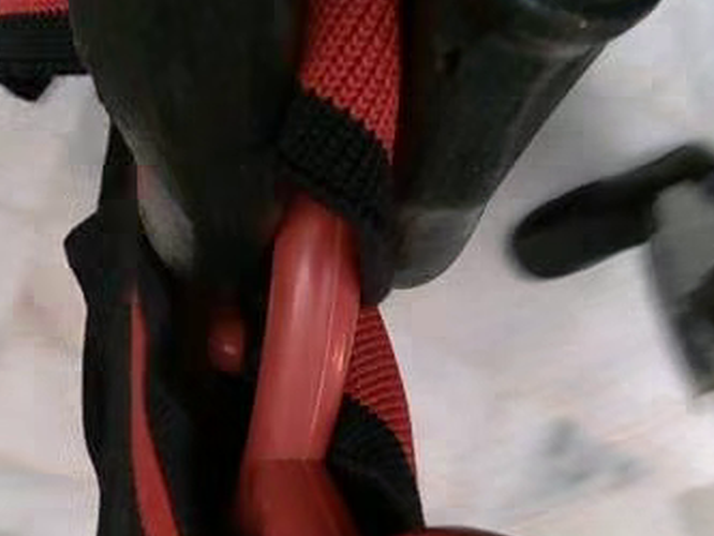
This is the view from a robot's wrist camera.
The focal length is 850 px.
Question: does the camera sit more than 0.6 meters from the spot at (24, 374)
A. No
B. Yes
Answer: B

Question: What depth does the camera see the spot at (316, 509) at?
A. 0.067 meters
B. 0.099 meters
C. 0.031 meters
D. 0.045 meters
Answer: A

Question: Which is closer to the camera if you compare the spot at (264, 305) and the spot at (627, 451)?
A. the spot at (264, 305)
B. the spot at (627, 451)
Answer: A

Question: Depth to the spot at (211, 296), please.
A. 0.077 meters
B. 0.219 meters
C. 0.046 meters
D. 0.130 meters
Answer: A

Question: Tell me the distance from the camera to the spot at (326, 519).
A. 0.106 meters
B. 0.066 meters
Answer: B

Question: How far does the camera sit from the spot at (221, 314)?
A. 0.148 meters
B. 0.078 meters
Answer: B

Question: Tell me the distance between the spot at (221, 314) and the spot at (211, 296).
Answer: 0.002 meters

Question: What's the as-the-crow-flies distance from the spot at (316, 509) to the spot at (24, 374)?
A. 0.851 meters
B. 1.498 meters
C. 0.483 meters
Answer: A

